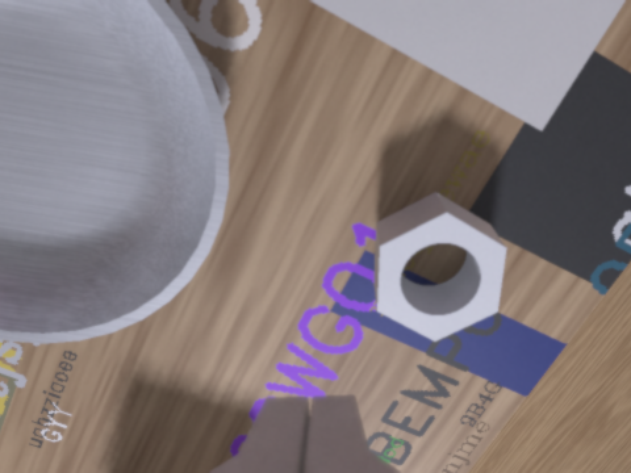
Horizontally, the nut is offset from the gripper to the right.
The distance from the fingertips to the bowl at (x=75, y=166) is 0.097 m.
Pointing the fingers straight at the spot at (x=547, y=126) calls for a shift of 0.057 m to the right and 0.031 m up.
The spot at (x=410, y=355) lies roughly 0.086 m from the fingertips.
Measured at the fingertips, my distance to the spot at (x=79, y=291) is 0.090 m.
Along the gripper's pointing direction, the nut lies ahead of the fingertips by 0.065 m.
